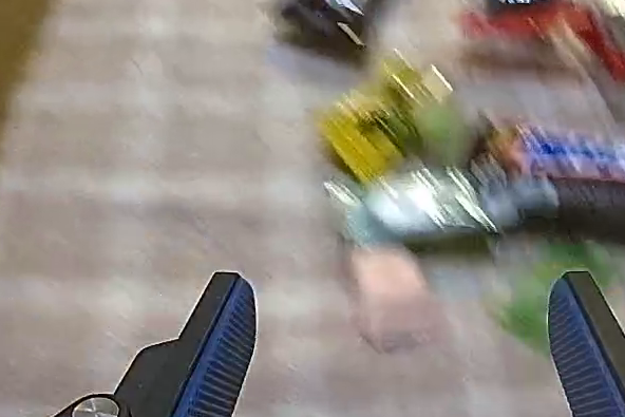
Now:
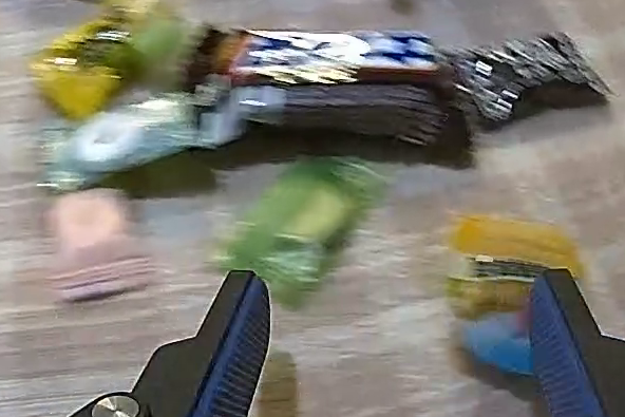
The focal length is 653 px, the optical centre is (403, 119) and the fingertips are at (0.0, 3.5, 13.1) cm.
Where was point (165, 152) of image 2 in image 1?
[454, 224]
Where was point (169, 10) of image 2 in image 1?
[445, 93]
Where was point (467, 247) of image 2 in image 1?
out of view
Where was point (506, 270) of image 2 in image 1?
out of view
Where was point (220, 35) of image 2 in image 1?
[492, 125]
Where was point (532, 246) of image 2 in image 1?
out of view
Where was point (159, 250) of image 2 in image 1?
[450, 308]
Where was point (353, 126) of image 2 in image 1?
[604, 221]
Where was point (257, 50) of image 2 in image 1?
[530, 144]
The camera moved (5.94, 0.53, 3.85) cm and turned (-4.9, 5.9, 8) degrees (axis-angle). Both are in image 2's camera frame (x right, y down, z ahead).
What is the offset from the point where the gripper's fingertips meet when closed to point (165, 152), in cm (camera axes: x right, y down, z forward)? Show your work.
In image 1: (454, 224)
Lens distortion: small
With the camera's turn undone = (454, 224) rotated by (4.9, -5.9, -8) degrees = (397, 164)
Parallax in x = 397 - 165 = 232 px
Pixels from centre = 397 - 403 = -6 px
Depth = (focal length * move right - pixels from centre * move ahead) / parallax = (653 * 5.94 - (-6) * 3.85) / 232 = (3878.82 - (-23.1)) / 232 = 3901.92 / 232 = 16.8 cm
Right of the camera ~ -6.5 cm
Down from the camera ~ 0.9 cm
From the fingertips = (right, down, depth) - fingertips = (-6.5, 0.9, 16.8) - (0.0, 3.5, 13.1) = (-6.5, -2.6, 3.7) cm
Would closing now pinch that exact spot? no
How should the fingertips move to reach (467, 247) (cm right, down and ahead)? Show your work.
In image 1: out of view, so can't triangulate
Depth ~ 14.3 cm
Right of the camera = (x - centre x) * depth / focal length = (467 - 403) * 14.3 / 653 = 1.4 cm
Down from the camera = (y - centre y) * depth / focal length = (247 - 119) * 14.3 / 653 = 2.8 cm
From the fingertips = (right, down, depth) - fingertips = (1.4, 2.8, 14.3) - (0.0, 3.5, 13.1) = (1.4, -0.7, 1.2) cm
Would closing now pinch that exact spot? maybe
